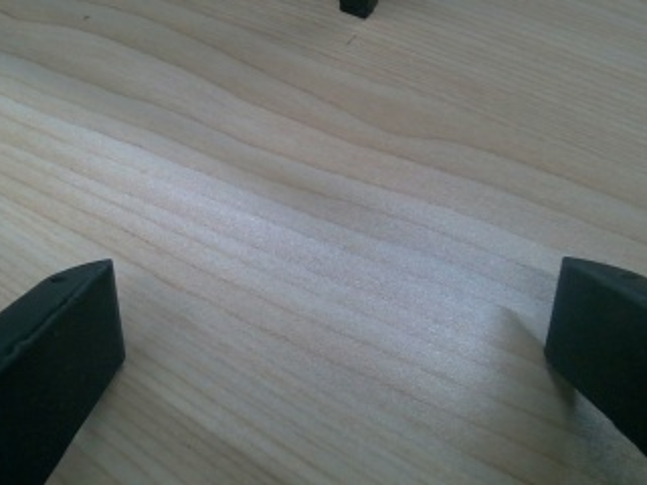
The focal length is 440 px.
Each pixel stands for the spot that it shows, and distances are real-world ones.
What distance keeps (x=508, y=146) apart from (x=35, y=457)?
5.40 inches

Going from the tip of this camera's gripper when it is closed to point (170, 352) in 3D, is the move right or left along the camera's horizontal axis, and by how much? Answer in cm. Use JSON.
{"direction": "left", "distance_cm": 3.6}

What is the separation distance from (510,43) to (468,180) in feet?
0.212

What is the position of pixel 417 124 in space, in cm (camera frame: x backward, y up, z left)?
(-13.8, 3.7, -2.9)

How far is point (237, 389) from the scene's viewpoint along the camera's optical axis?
98 mm

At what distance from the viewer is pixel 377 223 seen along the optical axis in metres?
0.121

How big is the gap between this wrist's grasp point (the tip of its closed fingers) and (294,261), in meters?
0.008

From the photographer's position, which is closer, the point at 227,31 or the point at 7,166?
the point at 7,166

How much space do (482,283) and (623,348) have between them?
0.041 m

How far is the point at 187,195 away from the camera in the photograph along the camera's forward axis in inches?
4.75

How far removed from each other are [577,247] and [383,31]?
9.6cm

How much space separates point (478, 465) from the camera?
95 mm

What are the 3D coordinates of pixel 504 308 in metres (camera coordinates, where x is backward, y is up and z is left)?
(-0.112, -0.016, -0.044)

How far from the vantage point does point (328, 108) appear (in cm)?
13.9

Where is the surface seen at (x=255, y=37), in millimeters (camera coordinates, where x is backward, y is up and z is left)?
(-152, 72, 24)

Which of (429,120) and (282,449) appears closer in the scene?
(282,449)

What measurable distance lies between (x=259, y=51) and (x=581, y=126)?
0.106m

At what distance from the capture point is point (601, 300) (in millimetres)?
78

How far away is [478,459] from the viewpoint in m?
0.096

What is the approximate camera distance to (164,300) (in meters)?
0.106

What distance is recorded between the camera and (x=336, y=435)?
9.5cm

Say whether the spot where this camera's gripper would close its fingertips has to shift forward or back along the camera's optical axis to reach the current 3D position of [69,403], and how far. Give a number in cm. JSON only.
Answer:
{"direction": "back", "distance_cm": 4.8}

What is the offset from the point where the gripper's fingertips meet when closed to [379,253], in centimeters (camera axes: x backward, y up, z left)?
(-0.4, 0.4, -1.4)

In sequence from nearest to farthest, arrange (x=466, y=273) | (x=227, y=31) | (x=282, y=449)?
(x=282, y=449), (x=466, y=273), (x=227, y=31)

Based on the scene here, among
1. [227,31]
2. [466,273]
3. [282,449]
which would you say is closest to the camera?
[282,449]

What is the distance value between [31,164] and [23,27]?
64mm

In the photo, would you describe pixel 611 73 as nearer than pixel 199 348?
No
